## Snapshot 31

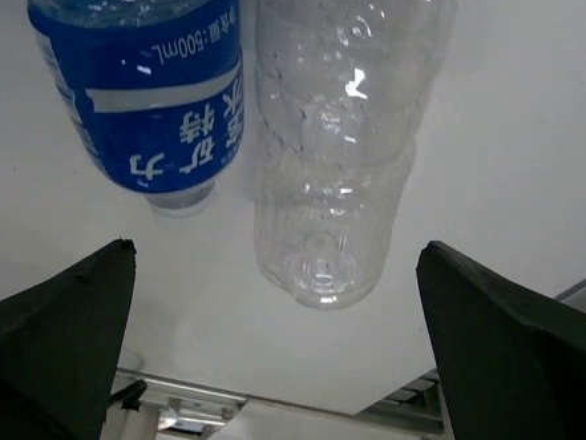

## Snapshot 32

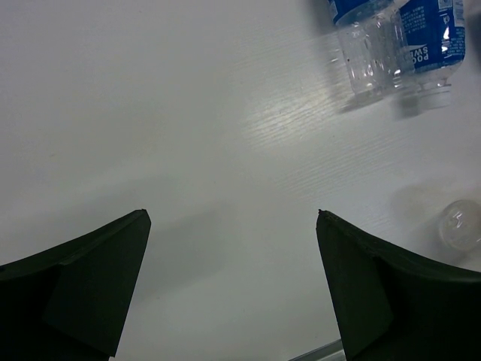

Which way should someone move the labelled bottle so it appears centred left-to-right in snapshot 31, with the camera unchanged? right
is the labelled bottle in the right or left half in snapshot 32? right
